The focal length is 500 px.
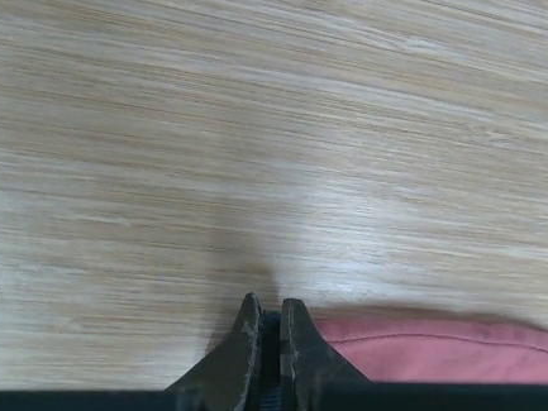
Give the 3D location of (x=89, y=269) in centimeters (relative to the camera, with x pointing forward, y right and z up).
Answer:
(14.5, -5.4, -1.9)

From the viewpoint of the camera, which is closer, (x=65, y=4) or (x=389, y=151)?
(x=65, y=4)

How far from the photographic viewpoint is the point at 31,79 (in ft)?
0.438

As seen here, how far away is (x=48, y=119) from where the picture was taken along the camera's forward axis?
136 millimetres

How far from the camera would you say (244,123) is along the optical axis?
14.7cm

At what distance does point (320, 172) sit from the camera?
0.155 m

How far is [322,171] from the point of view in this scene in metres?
0.155

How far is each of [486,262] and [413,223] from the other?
0.034 m

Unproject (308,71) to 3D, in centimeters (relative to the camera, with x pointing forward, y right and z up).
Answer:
(14.8, 1.0, 3.9)

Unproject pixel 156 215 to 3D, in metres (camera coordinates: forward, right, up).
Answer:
(0.147, -0.034, -0.003)

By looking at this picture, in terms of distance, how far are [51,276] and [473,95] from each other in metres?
0.142

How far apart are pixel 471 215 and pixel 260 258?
0.245ft

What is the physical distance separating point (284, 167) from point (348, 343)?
0.206ft

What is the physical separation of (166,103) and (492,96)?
104mm

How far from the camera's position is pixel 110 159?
141 mm

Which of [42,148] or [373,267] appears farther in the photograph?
[373,267]

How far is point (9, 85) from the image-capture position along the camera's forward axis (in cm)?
13.3

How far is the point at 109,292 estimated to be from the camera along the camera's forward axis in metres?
0.148

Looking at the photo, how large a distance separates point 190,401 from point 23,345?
13.5 centimetres

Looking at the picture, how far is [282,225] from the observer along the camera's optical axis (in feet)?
0.510
